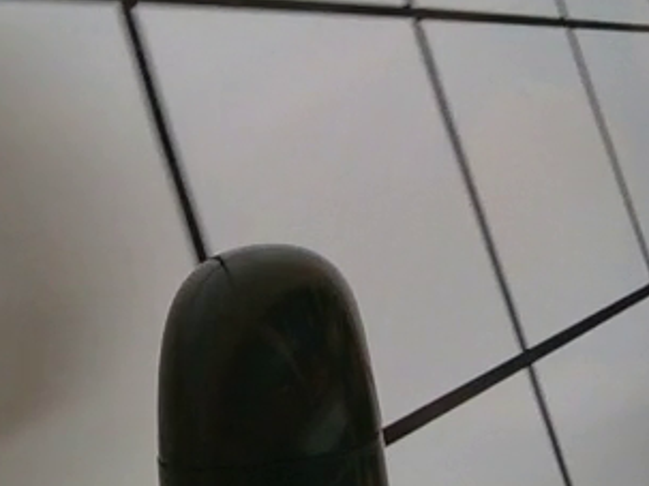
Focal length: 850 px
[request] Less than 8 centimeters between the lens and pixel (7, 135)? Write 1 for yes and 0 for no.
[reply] 0
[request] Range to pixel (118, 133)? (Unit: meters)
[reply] I'd say 0.153 meters.
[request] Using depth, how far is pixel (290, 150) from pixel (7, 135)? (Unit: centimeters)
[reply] Around 6.6 centimeters.
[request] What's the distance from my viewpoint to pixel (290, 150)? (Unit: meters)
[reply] It's roughly 0.186 meters from the lens.
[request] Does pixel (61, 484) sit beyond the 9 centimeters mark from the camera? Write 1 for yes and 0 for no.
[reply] 1
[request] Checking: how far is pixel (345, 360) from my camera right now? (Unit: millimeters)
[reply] 75 millimeters.
